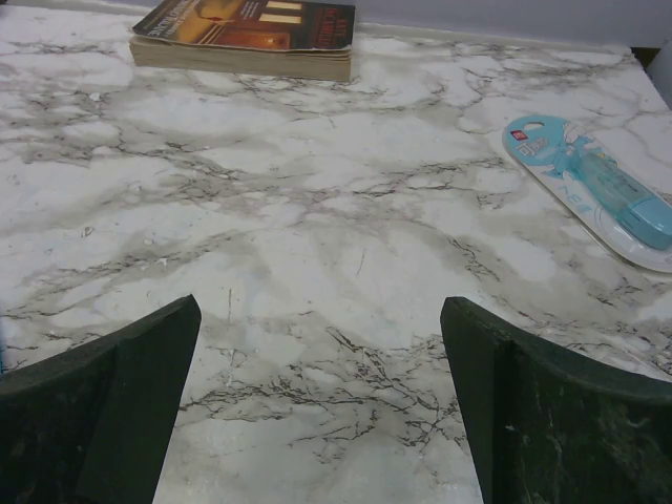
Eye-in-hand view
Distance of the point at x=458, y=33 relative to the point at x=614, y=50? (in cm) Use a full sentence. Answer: The Euclidean distance from the point at x=614, y=50 to the point at x=458, y=33 measures 17.4 cm.
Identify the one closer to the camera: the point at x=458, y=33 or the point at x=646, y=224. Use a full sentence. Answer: When the point at x=458, y=33 and the point at x=646, y=224 are compared by distance to the camera, the closer is the point at x=646, y=224.
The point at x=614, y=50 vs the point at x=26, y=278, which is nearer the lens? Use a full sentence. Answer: Comparing the point at x=614, y=50 with the point at x=26, y=278, the nearer to the camera is the point at x=26, y=278.
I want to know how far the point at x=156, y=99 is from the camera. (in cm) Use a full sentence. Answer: Measured from the camera, the point at x=156, y=99 is 35.0 cm away.
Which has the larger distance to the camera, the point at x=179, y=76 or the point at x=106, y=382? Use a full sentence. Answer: Of the point at x=179, y=76 and the point at x=106, y=382, the more distant from the viewpoint is the point at x=179, y=76.
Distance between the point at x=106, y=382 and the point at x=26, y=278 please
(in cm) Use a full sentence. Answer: Going straight from the point at x=106, y=382 to the point at x=26, y=278 covers 20.5 cm.
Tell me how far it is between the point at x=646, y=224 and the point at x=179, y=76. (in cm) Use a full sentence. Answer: The point at x=646, y=224 and the point at x=179, y=76 are 39.0 cm apart.
